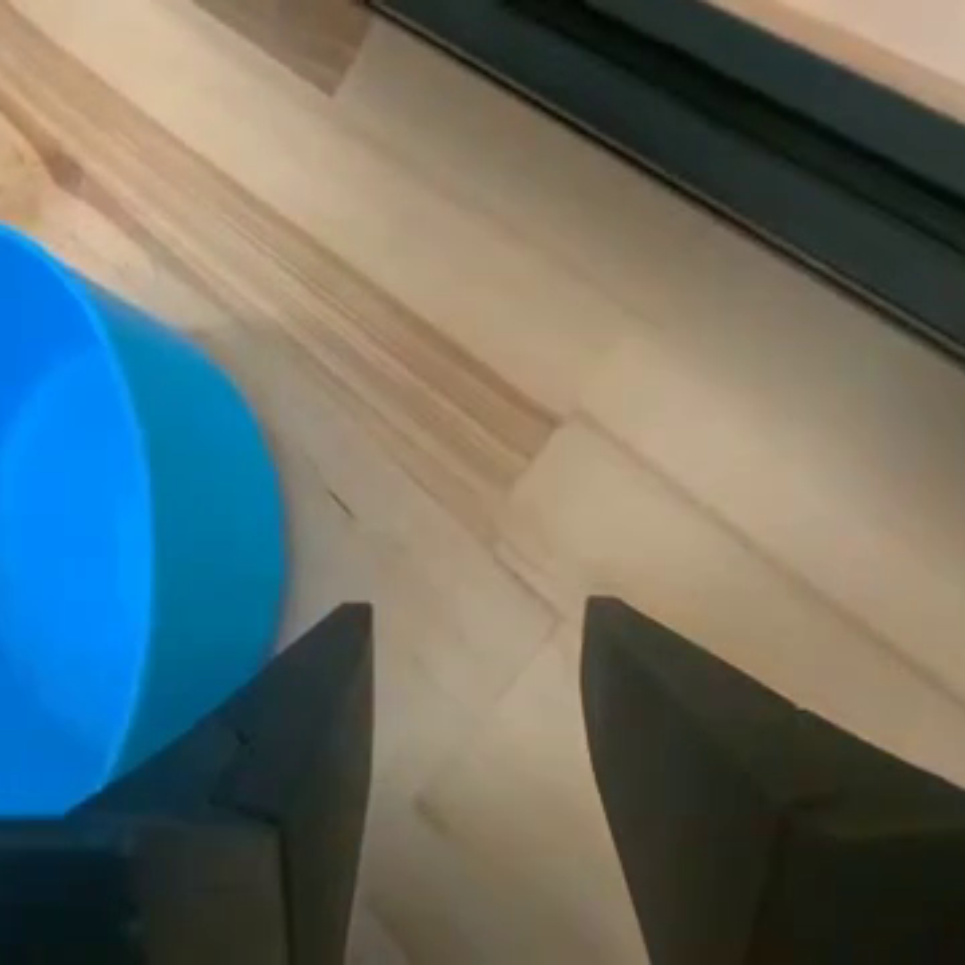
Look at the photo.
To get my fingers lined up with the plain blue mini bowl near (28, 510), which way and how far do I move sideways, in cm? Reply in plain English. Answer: I need to move sideways to line up with the plain blue mini bowl near (28, 510), and the move is 9.9 centimetres to the left.
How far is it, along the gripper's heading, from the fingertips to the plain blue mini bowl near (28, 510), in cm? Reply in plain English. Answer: Measured along the approach axis, the fingertips are short of the plain blue mini bowl near (28, 510) by 9.6 centimetres.
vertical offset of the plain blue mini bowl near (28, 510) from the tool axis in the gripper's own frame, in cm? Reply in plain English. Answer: For the arm to point straight at the plain blue mini bowl near (28, 510), its up/down shift in the end effector's frame is 2.2 centimetres down.
